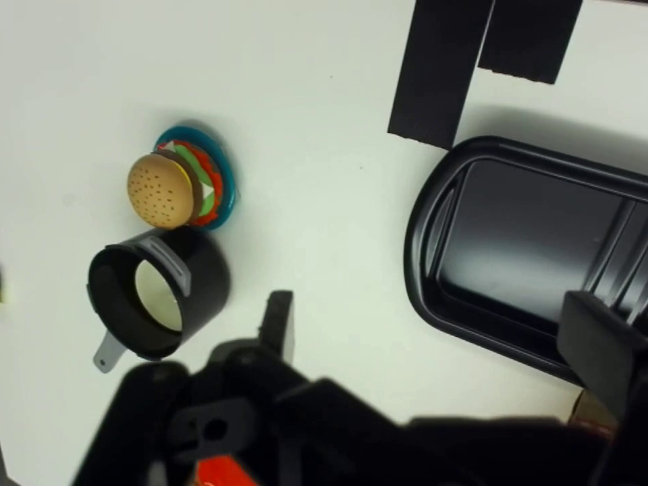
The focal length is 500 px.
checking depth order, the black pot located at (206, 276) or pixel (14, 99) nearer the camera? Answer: black pot located at (206, 276)
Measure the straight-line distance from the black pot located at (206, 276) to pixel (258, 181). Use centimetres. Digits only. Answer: 10.1
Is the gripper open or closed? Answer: The gripper is open.
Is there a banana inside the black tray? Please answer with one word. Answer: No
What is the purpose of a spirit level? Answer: A spirit level is used to check whether a surface is perfectly horizontal or vertical.
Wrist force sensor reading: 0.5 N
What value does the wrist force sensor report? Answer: 0.5 N
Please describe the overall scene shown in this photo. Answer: The photo shows a white surface holding a toy burger, a dark cylindrical container with a light interior, and a black tray with rounded corners. Strips of black material lie near the top edge. Dark gripper parts extend across the bottom of the view.
